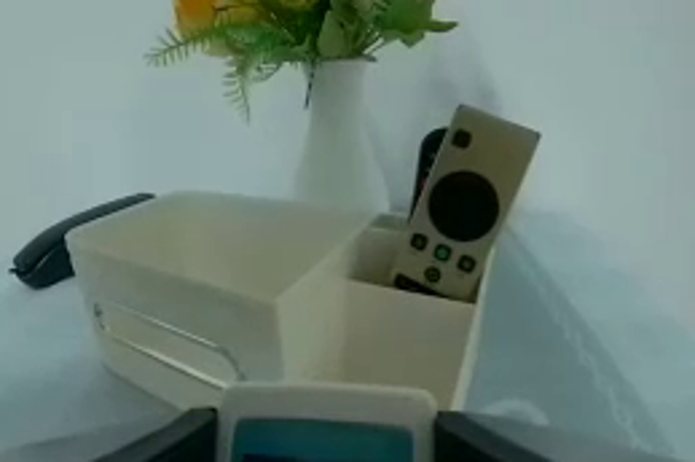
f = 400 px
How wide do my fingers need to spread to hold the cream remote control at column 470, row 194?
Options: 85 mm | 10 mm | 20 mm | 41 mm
41 mm
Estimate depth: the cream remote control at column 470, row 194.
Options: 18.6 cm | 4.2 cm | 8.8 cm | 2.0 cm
18.6 cm
